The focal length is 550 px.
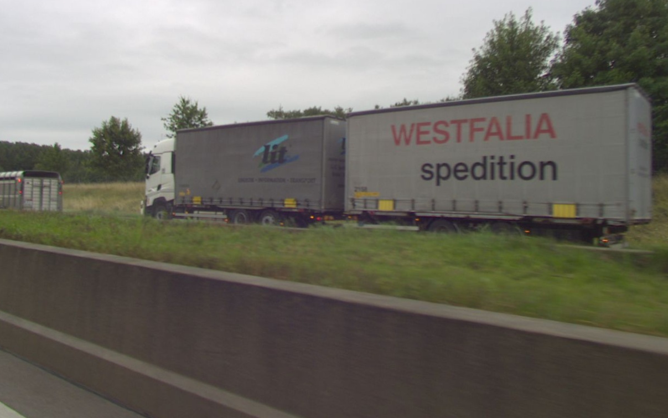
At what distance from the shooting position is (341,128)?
17656 millimetres

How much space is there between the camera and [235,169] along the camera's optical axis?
2039 cm

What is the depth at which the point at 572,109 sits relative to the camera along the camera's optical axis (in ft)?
45.3

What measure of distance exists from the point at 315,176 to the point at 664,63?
25285 millimetres

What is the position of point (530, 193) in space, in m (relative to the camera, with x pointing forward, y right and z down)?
(14.39, 4.86, -0.41)

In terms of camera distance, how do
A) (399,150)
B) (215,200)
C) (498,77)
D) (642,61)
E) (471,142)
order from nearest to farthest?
(471,142) → (399,150) → (215,200) → (642,61) → (498,77)

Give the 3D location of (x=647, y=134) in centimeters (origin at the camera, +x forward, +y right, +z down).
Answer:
(1290, 688, -162)

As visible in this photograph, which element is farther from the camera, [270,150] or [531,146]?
[270,150]

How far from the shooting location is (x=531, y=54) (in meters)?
41.3

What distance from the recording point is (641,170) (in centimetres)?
1302

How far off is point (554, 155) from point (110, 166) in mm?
65739

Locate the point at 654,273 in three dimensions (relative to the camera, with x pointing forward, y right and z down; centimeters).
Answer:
(400, 215, 41)

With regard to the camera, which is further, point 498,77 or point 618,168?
point 498,77

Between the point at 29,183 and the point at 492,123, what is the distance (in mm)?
19403

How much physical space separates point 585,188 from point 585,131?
4.27ft

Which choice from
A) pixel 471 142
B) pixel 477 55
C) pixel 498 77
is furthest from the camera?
pixel 477 55

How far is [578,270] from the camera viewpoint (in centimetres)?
413

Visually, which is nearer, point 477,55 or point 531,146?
point 531,146

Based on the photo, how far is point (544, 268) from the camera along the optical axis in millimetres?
4100

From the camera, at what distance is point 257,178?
774 inches

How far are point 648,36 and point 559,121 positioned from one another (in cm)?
2471

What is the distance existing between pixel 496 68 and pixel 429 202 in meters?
27.4

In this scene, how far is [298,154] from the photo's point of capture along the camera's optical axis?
18631 mm
